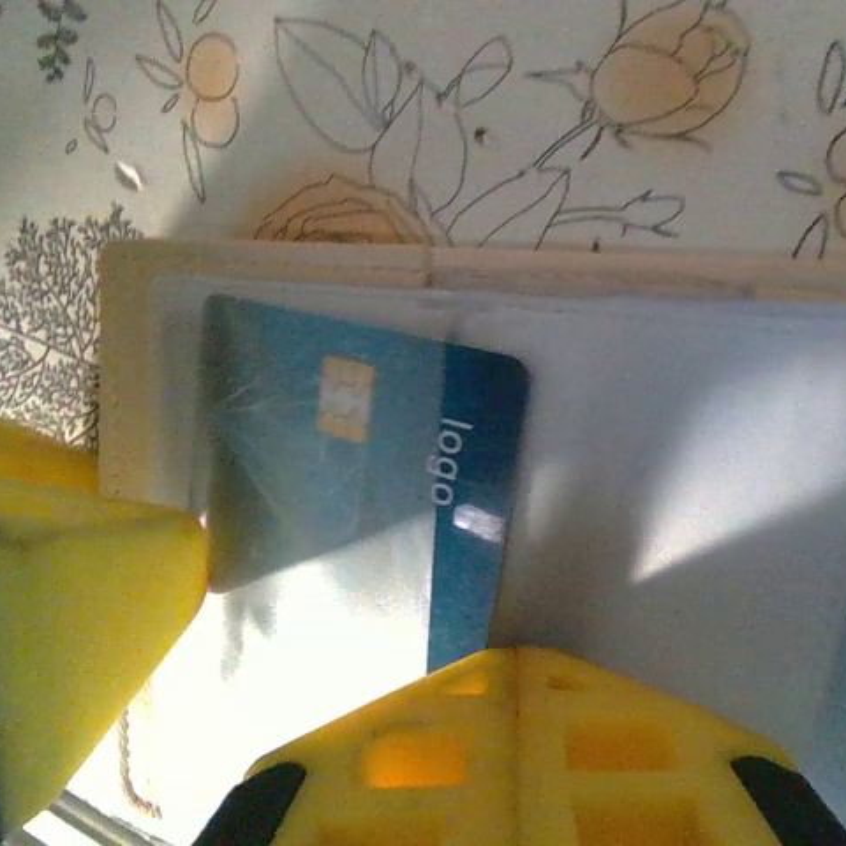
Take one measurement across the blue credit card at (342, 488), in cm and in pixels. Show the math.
True size ~ 4.0 cm
Edges: (323, 582), (375, 328)
Size in pixels = sqrt((375 - 323)**2 + (582 - 328)**2) = 259 px
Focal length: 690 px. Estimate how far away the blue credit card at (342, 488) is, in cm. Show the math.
Distance from the camera = focal length * true size / size in pixels = 690 * 4.0 / 259 = 10.7 cm
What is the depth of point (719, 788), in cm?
5.9
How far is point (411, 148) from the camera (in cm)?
9.9
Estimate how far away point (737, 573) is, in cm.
8.6
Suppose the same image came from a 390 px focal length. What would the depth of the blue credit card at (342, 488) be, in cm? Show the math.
Distance from the camera = focal length * true size / size in pixels = 390 * 4.0 / 259 = 6.0 cm
